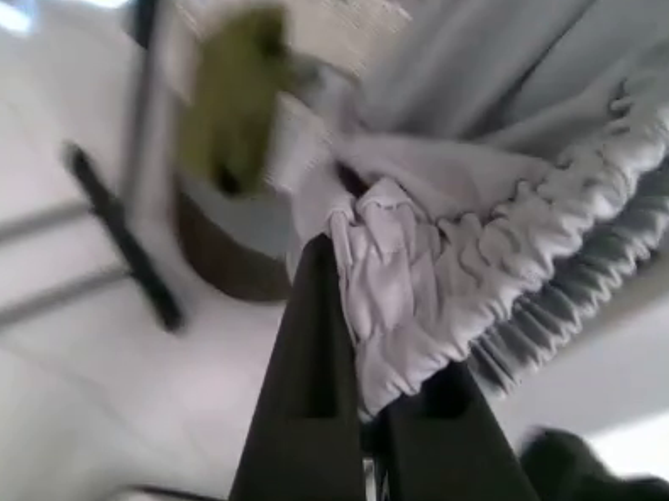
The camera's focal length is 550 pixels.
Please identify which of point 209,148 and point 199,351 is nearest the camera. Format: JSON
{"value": "point 209,148"}

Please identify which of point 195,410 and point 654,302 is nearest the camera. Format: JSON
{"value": "point 654,302"}

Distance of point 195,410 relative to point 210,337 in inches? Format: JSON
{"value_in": 5.1}

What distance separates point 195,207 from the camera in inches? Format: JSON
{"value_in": 33.9}

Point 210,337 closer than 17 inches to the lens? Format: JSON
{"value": false}

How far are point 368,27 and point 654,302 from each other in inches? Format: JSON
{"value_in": 22.0}

